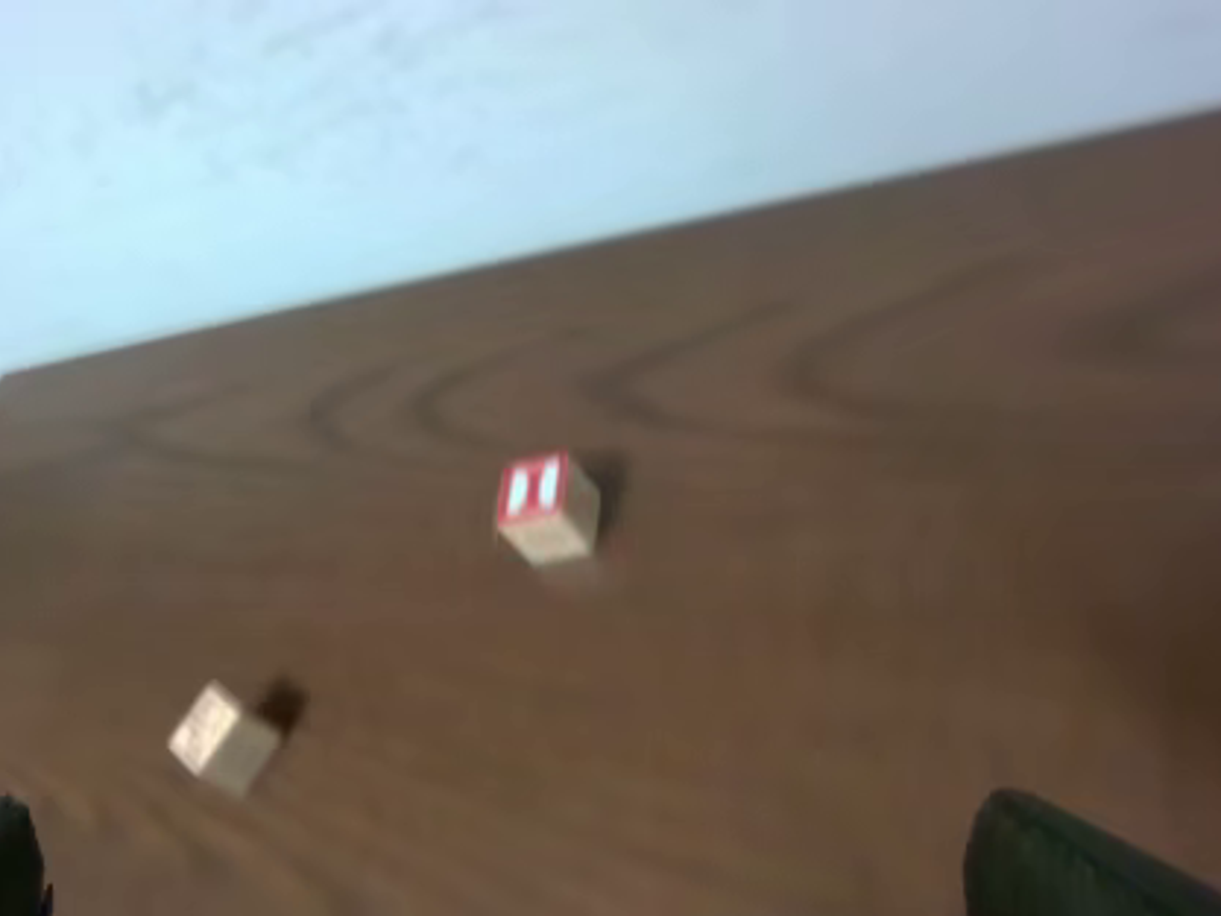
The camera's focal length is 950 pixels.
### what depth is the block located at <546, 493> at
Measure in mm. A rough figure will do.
372 mm

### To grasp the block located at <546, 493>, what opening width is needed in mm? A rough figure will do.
40 mm

